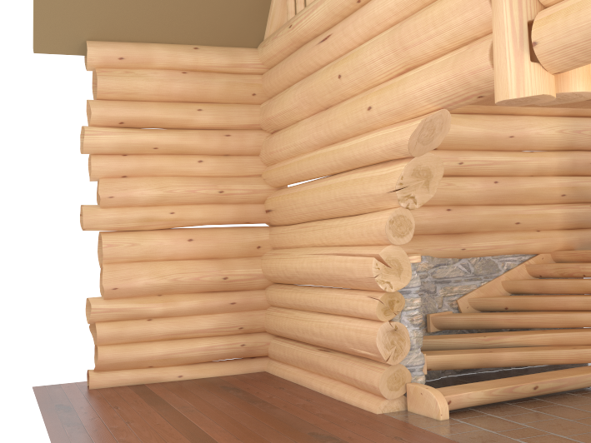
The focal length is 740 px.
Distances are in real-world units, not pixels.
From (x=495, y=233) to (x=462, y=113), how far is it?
5.07 ft

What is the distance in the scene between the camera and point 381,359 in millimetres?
7184

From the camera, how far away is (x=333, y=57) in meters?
8.18

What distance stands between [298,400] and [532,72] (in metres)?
4.34

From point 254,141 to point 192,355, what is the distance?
2966mm

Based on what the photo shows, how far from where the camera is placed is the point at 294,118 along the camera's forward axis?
9.16 metres

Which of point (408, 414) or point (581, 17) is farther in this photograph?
point (408, 414)

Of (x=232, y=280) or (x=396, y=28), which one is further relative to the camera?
(x=232, y=280)

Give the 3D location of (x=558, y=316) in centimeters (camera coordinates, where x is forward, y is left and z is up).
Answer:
(851, -298, -109)

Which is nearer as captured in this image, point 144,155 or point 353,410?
point 353,410

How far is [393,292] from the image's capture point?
7.25 m

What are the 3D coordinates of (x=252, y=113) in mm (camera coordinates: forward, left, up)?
(9980, 576, 1455)

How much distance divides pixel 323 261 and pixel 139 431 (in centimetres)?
267

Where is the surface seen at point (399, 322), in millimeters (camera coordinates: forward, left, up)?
(7196, -1008, -982)

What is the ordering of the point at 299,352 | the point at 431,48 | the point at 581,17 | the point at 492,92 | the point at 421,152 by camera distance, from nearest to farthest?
the point at 581,17 < the point at 492,92 < the point at 431,48 < the point at 421,152 < the point at 299,352

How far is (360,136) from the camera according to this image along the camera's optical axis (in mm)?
7535

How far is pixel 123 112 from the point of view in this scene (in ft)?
30.4

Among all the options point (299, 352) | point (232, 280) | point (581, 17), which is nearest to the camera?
point (581, 17)

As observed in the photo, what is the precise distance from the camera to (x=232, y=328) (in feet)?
32.2

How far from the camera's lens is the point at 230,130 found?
9.91m

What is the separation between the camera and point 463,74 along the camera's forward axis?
5792 mm

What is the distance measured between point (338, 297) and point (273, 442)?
7.05ft

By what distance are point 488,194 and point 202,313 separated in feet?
12.9
